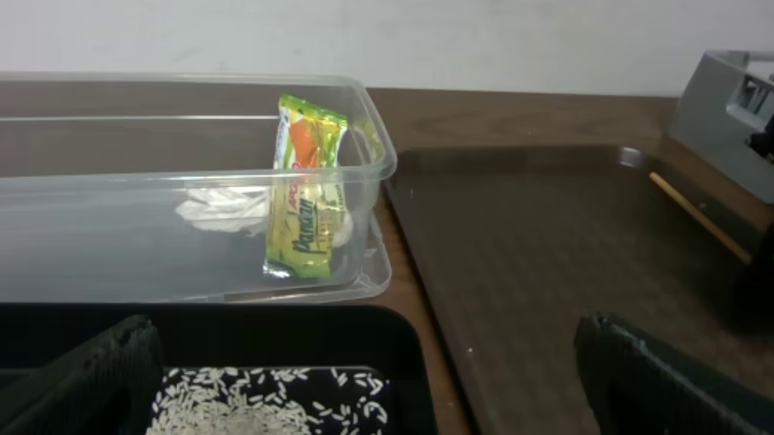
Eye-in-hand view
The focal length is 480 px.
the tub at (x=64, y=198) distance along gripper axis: 13 cm
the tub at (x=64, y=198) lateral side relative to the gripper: left
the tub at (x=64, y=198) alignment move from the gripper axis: 15 cm to the left, 4 cm down
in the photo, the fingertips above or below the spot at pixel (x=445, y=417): above
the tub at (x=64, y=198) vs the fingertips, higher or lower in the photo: higher
